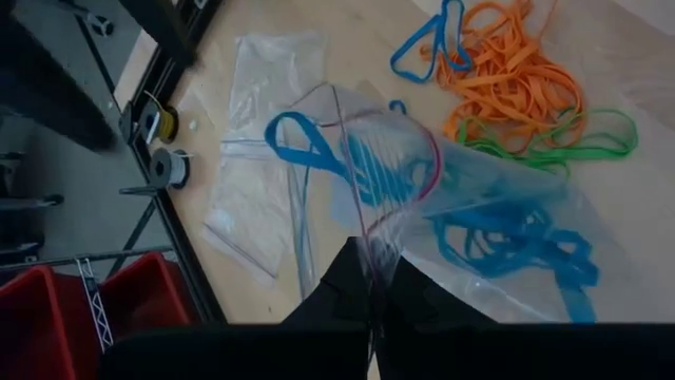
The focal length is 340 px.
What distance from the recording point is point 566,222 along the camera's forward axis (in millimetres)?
267

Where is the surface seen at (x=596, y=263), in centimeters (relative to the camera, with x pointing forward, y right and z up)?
(25.6, 19.4, -5.3)

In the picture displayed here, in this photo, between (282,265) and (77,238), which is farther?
(77,238)

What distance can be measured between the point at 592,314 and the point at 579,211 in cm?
7.8

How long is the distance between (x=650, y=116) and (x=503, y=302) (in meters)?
0.172

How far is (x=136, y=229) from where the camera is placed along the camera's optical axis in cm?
218.3

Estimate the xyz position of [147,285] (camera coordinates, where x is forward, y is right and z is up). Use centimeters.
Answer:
(143.5, -81.7, -39.2)

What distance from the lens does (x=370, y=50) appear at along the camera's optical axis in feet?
1.226

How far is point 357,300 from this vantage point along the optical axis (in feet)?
0.218

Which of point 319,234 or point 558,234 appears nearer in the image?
point 558,234

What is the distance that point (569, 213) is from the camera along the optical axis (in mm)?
266

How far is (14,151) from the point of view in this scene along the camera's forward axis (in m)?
3.566

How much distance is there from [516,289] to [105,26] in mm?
3036

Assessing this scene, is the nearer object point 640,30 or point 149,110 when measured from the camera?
point 640,30

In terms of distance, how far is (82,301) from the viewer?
1059mm

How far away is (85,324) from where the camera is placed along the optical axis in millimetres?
1022

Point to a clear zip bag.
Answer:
(476, 211)

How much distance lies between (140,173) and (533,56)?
2.071 feet
